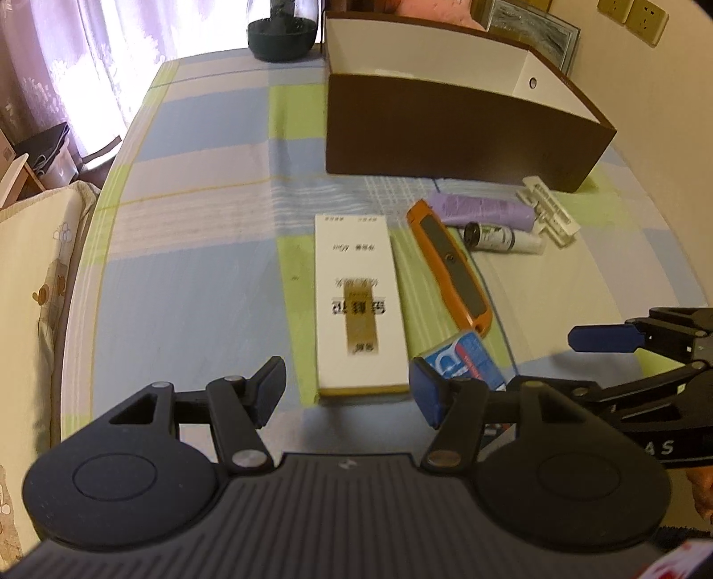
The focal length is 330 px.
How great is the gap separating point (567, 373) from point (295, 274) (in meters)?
0.260

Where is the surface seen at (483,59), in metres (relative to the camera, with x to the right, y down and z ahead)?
(0.219, -0.366, 0.418)

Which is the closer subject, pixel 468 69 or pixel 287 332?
pixel 287 332

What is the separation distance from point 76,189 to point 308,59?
2.404 feet

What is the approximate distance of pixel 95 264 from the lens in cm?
25.7

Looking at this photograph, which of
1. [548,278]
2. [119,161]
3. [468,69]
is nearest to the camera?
[548,278]

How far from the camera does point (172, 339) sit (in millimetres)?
234

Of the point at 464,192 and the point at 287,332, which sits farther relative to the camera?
the point at 464,192

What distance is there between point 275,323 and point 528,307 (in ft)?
0.737

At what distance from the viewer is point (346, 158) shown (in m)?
0.320

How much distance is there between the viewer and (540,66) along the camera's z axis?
37.7 cm

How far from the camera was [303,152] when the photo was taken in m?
0.352

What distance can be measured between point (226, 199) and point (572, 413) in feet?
1.059

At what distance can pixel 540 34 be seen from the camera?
0.461 meters

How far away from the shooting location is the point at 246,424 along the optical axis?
0.074m

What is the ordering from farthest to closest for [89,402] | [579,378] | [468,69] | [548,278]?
[468,69]
[548,278]
[579,378]
[89,402]

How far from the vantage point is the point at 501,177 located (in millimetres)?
348

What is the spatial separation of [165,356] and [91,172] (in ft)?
6.100

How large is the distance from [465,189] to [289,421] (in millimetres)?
294

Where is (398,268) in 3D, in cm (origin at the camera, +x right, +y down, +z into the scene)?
(4.3, -1.3, 28.6)

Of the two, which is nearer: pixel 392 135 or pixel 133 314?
pixel 133 314

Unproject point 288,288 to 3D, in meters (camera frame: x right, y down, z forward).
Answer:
(-0.048, 0.004, 0.266)

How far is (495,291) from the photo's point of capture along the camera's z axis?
0.283m
